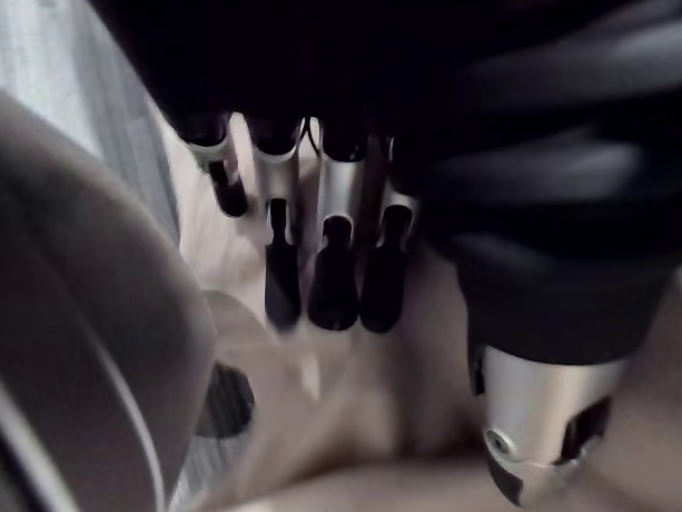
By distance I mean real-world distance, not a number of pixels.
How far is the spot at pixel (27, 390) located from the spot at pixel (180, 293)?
3 cm
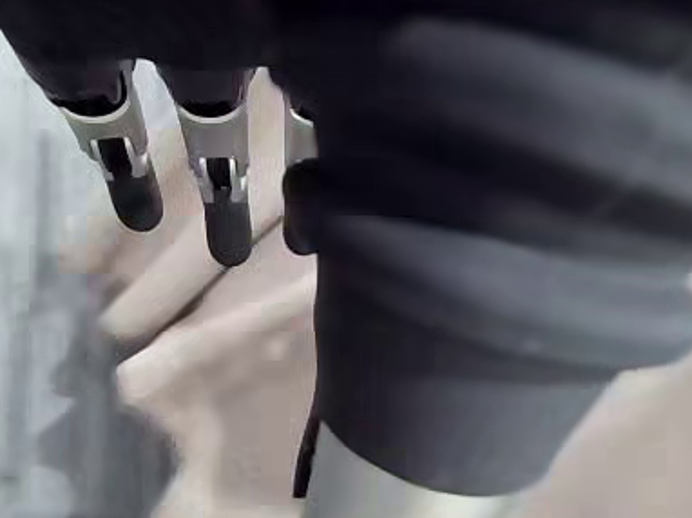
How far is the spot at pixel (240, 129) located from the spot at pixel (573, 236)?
13 cm
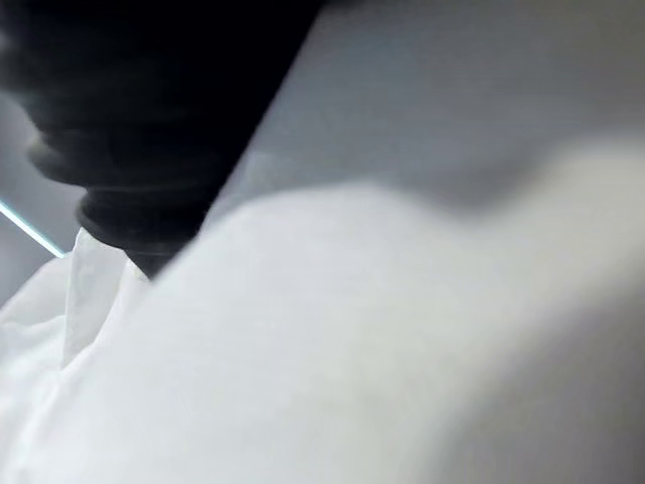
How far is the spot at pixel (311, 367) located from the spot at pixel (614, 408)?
6 cm
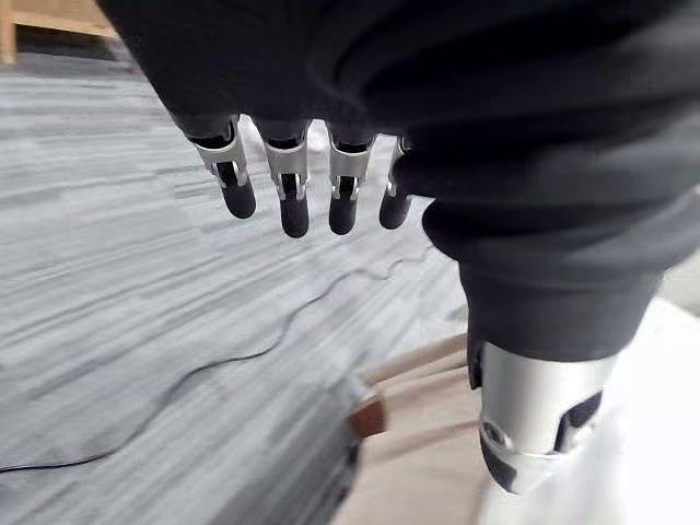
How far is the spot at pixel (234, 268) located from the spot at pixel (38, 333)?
39 cm
